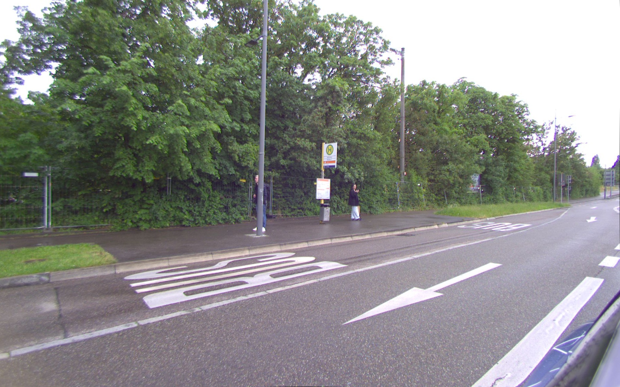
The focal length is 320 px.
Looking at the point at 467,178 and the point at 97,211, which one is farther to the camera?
the point at 467,178

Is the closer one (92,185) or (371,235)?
(371,235)

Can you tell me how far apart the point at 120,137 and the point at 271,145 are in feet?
21.8

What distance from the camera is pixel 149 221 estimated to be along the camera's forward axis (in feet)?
37.5

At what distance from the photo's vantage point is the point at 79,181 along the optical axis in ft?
34.7

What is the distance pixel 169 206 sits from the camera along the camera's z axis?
459 inches

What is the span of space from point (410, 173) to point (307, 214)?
429 inches

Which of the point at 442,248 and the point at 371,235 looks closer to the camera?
the point at 442,248

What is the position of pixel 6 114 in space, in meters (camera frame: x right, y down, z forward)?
(-11.13, -2.69, 11.92)

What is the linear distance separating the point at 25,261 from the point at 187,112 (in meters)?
5.17

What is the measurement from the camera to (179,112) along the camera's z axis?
9.87 m

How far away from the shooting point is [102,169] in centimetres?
1027

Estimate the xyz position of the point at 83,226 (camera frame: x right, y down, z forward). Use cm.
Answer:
(-714, 113, 1029)

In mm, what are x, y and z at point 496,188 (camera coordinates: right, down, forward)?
(19711, -141, 33218)

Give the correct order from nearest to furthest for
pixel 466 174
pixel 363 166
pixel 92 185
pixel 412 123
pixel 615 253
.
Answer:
pixel 615 253
pixel 92 185
pixel 363 166
pixel 412 123
pixel 466 174

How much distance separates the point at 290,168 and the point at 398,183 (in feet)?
29.7

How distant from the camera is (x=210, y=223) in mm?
12709

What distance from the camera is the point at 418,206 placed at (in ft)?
75.8

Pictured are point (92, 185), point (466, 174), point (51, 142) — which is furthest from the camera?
point (466, 174)

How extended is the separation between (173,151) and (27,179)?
4571mm

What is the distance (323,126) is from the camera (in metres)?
17.4

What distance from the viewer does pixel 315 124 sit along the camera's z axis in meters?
15.0

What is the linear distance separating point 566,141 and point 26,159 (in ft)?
202
